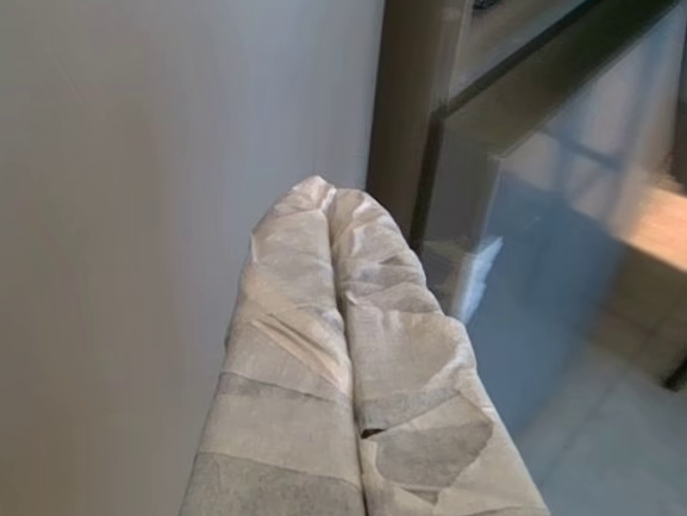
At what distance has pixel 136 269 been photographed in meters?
0.449

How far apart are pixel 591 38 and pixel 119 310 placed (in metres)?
0.491

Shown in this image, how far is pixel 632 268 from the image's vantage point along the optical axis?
1599 millimetres

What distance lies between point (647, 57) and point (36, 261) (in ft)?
2.117

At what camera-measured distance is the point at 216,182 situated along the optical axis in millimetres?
456

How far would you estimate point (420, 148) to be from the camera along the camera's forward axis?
23.70 inches

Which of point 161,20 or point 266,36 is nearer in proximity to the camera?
point 161,20

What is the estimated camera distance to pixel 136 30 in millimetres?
354

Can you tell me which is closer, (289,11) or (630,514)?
(289,11)

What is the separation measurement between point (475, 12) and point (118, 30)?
0.337 meters

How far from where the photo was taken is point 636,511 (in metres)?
1.282

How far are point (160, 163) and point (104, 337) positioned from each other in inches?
4.82

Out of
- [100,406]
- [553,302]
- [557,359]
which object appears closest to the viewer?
[100,406]

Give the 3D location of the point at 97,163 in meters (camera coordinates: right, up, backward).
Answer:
(-0.126, 0.048, -0.384)

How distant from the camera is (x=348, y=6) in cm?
48.5

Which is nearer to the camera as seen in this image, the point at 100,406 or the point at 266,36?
the point at 266,36

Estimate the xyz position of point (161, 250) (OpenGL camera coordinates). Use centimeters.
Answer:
(-10.9, 0.4, -45.4)

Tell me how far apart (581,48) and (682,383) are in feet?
3.069

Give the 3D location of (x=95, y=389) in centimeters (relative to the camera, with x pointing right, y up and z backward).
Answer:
(-16.1, -8.5, -48.8)

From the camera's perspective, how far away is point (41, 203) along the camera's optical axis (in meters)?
0.377

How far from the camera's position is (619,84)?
29.99 inches

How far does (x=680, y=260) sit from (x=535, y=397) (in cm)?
57.1

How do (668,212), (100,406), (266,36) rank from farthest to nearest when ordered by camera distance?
(668,212) → (100,406) → (266,36)
